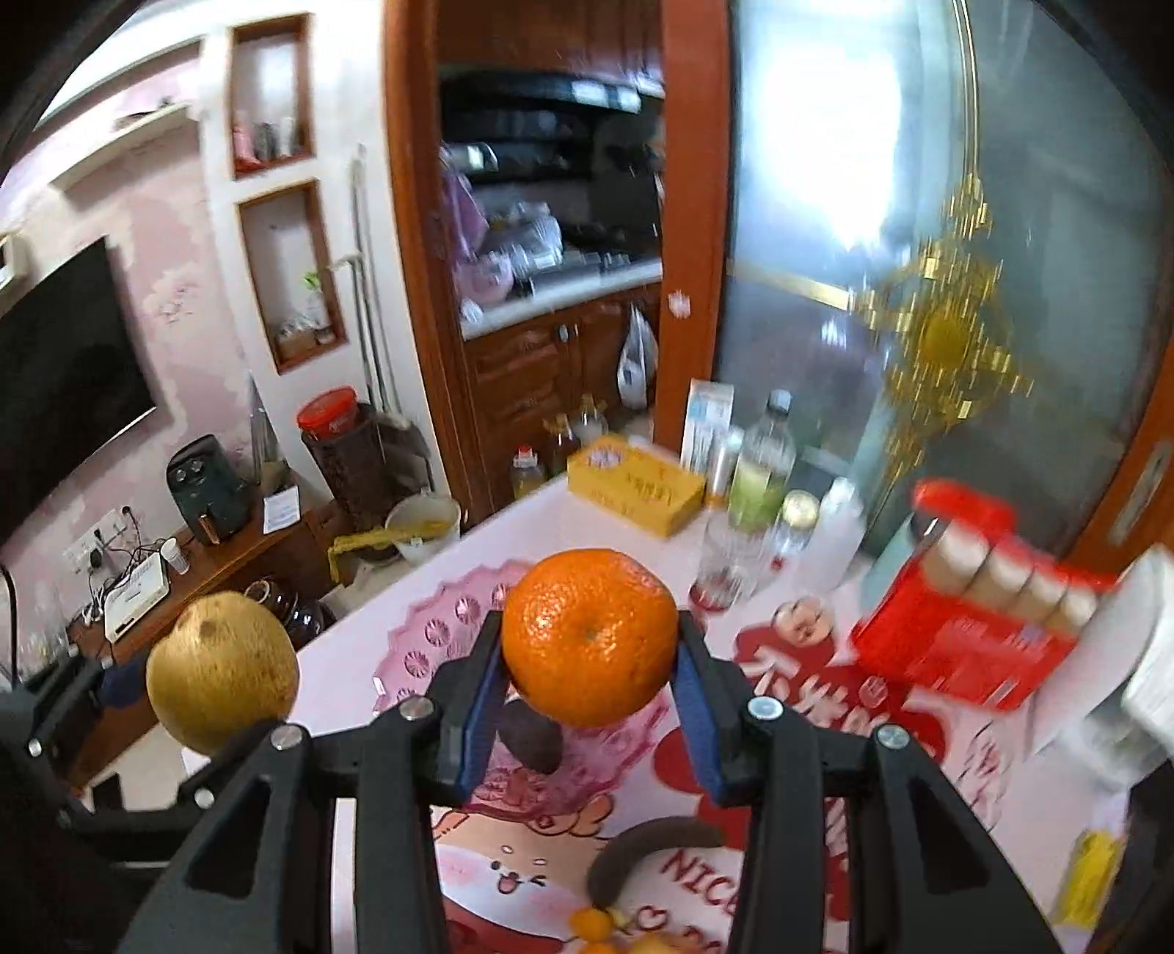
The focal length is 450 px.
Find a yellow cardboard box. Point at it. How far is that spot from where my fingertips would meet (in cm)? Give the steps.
Where the fingertips would meet: pixel (592, 628), depth ≈ 12.9 cm
Yellow cardboard box: pixel (637, 485), depth ≈ 61.0 cm
Ahead = object depth − fingertip depth = 61.0 − 12.9 = 48.1 cm
Right of the fingertips ≈ 6.5 cm
Down from the fingertips ≈ -6.4 cm
Total distance = √(ahead² + right² + down²) = √(48.1² + 6.5² + (-6.4)²) = 49.0 cm
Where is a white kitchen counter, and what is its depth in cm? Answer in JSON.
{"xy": [566, 294], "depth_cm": 145.9}
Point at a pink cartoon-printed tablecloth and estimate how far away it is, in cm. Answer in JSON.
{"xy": [514, 867], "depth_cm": 29.7}
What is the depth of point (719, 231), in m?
0.483
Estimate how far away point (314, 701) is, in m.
0.409
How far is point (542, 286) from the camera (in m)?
1.407
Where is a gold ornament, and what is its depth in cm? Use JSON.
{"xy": [947, 331], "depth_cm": 35.8}
